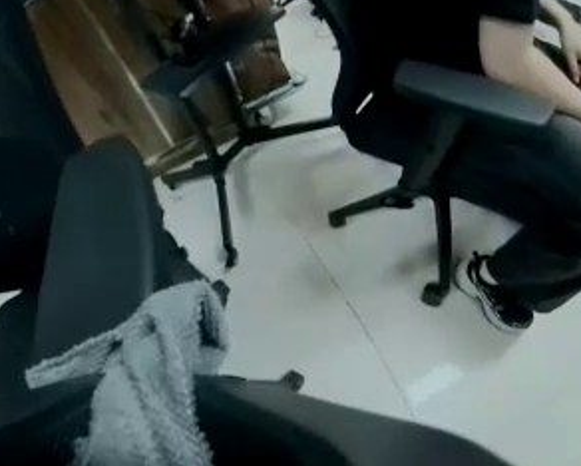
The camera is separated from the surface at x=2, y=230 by 14.3 inches.
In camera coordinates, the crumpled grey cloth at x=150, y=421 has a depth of 2.8 inches.
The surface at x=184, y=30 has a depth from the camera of 27.9 inches.
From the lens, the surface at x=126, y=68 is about 37.2 inches away.
